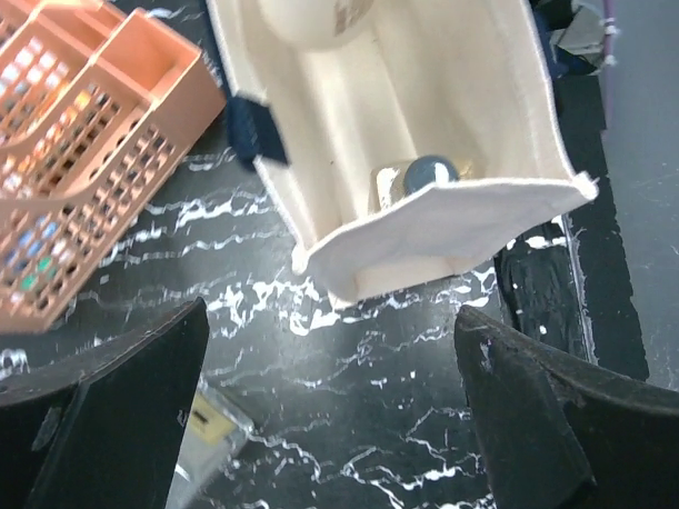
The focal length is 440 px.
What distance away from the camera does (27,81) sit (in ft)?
1.477

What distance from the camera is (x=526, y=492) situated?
0.302 feet

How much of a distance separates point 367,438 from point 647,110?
1.497 ft

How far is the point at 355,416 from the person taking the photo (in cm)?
42.9

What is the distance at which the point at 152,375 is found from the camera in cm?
10.4

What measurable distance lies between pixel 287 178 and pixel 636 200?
1.333 ft

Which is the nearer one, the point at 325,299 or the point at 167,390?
the point at 167,390

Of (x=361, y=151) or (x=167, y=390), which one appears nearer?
(x=167, y=390)

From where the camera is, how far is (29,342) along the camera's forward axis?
1.489 ft

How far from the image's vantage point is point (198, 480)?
0.275m

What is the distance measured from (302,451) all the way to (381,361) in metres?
0.118

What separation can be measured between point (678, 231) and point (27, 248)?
624 millimetres

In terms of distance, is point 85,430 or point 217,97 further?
point 217,97

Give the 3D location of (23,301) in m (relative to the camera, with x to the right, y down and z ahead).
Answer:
(-0.299, 0.045, 0.404)

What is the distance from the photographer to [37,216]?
1.176 feet

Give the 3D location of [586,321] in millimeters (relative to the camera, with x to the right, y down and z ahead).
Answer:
(247, 67, 435)

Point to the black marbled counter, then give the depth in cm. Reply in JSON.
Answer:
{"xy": [353, 447], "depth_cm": 42.4}

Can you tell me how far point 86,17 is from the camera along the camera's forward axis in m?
0.452
